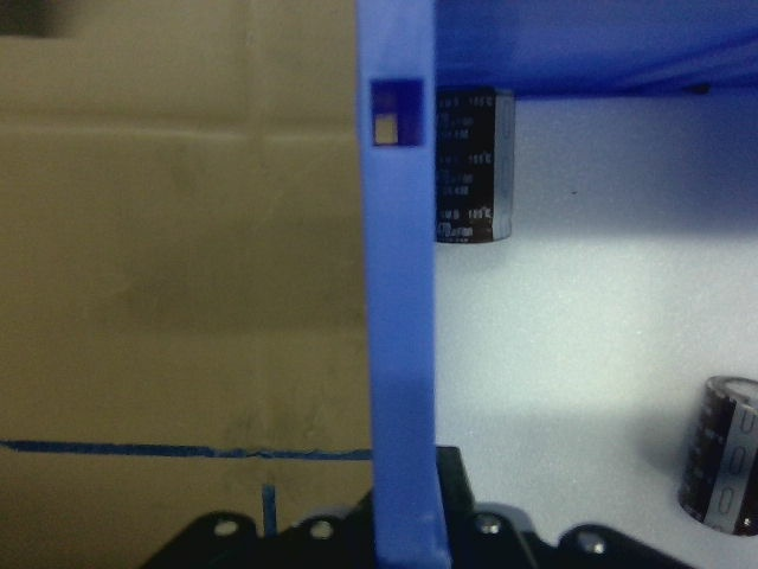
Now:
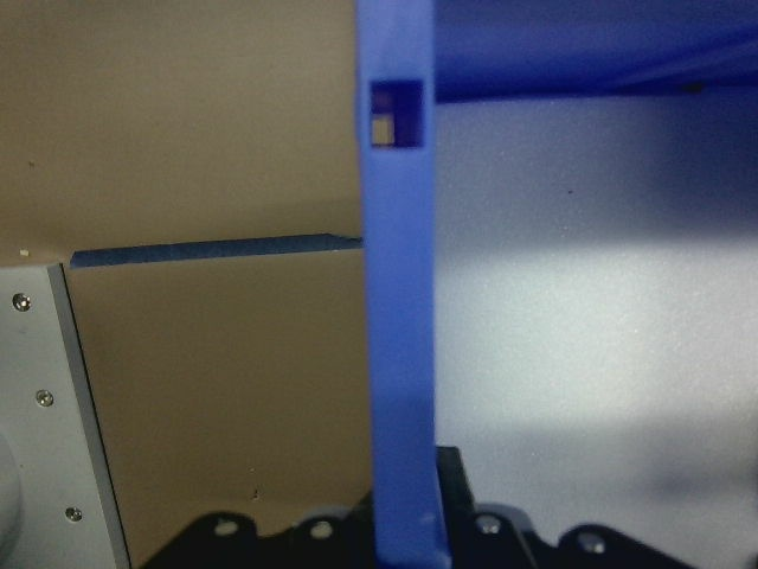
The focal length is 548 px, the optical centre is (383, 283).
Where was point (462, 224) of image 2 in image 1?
out of view
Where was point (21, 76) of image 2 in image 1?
out of view
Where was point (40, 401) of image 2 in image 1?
out of view
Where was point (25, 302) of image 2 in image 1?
out of view
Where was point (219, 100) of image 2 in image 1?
out of view
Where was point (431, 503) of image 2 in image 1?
on the gripper
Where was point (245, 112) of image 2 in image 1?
out of view
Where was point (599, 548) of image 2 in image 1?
on the gripper
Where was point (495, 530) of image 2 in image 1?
on the gripper
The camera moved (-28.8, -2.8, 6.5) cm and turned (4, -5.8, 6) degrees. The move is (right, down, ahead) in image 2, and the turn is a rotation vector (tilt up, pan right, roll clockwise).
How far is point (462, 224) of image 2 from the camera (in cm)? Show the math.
In image 1: out of view, so can't triangulate
Depth by eye ≈ 21.2 cm
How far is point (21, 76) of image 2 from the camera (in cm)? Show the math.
In image 1: out of view, so can't triangulate
Depth by eye ≈ 29.7 cm
